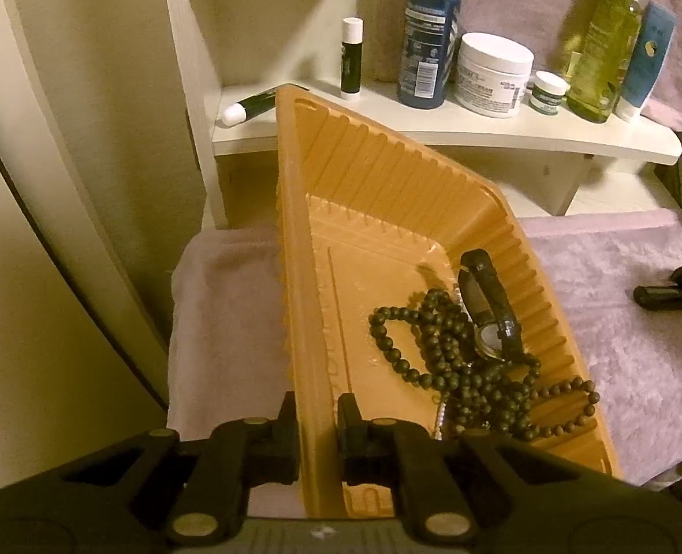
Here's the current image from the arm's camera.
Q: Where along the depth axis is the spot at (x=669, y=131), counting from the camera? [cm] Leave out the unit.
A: 38.4
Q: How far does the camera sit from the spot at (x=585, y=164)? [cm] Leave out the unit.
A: 35.8
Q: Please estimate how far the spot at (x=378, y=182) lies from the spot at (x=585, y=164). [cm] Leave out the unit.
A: 22.0
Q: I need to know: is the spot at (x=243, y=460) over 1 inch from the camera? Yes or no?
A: Yes.
